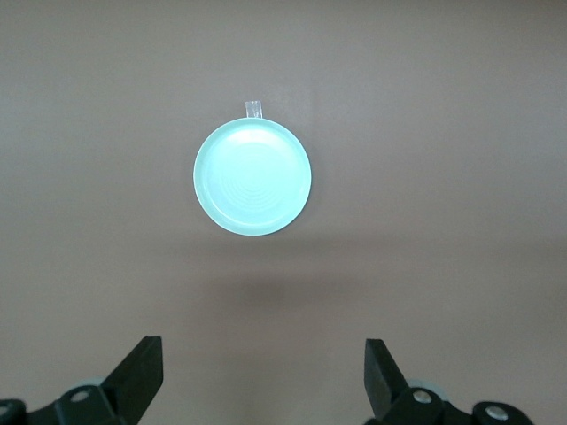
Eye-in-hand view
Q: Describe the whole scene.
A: A round, pale turquoise dish lies on a plain, greyish-brown surface, with a small clear piece sticking out from behind its top edge. Two black gripper fingers reach in from the bottom corners of the view. Soft reflections and shadows show on the otherwise bare surface.
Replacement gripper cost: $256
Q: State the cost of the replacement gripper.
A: The replacement gripper costs $256.
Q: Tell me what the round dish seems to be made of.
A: It looks like smooth, glossy plastic.
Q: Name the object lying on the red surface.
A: The surface is greyish-brown, not red; a pale turquoise dish lies on it.
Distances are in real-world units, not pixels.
Q: How far would I have to move to get from the spot at pixel 63,29 to the spot at pixel 56,19 in a straight line? Answer in a sentence.
A: The estimated distance from the spot at pixel 56,19 to the spot at pixel 63,29 is 0.7 inches.
